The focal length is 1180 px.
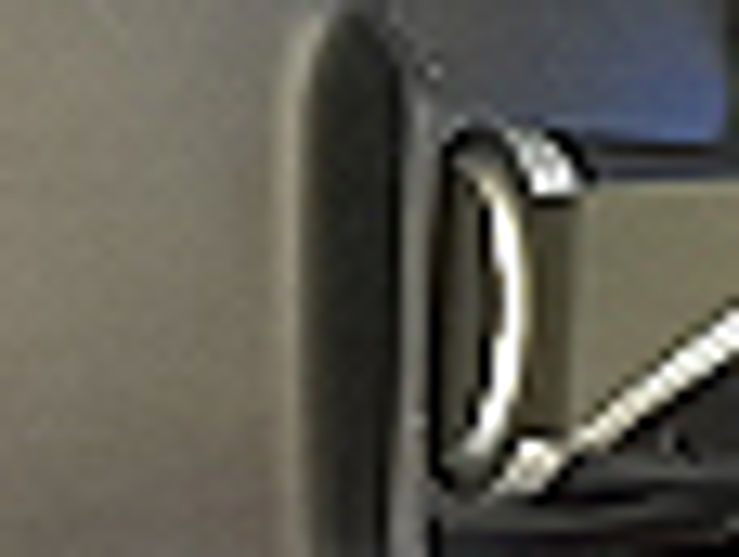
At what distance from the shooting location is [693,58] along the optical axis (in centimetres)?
53.1

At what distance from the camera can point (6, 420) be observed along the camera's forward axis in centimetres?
38.5

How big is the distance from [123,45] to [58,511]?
15.9 cm

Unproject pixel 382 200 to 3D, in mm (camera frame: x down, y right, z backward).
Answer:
(-27, 5, -414)

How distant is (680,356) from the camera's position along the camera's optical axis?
30.2cm

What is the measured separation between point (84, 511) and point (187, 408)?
0.154 ft

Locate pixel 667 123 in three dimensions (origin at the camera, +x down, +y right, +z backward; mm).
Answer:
(-70, 134, -521)

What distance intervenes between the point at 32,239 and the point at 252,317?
0.253 feet

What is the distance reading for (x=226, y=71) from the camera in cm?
41.9

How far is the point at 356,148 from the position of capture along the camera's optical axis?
0.417 m

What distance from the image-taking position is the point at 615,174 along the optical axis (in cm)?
37.2

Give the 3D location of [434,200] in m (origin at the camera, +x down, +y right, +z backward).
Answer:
(-0.026, 0.022, -0.391)

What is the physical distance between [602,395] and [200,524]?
149 mm

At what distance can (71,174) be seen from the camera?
402 mm

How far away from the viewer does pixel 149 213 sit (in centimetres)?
40.6

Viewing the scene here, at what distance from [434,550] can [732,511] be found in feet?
0.471

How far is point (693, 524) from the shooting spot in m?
0.496

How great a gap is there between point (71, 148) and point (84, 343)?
6.6 cm
